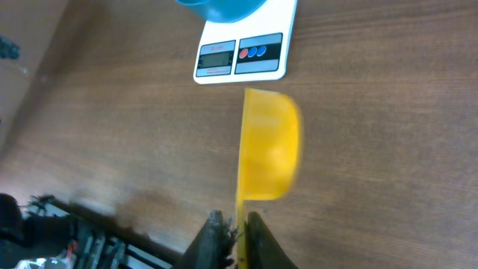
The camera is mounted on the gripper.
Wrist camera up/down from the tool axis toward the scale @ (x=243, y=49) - up
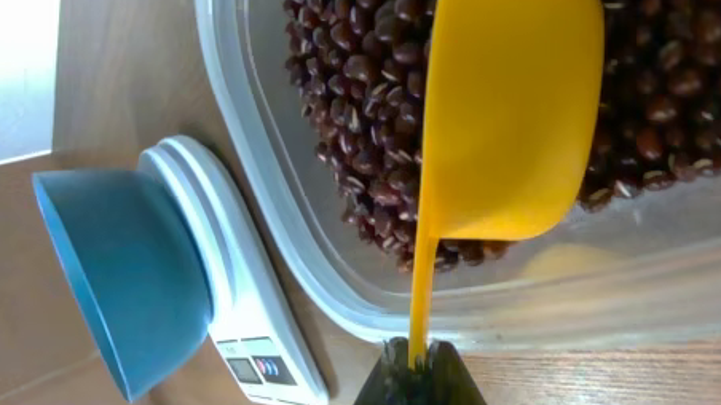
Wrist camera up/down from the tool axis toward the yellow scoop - up
